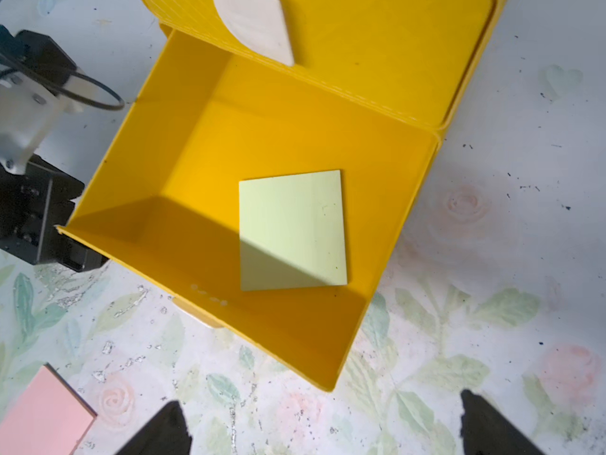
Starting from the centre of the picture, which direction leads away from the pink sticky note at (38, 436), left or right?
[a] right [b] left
a
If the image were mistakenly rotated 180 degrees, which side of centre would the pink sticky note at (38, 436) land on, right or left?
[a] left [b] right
b
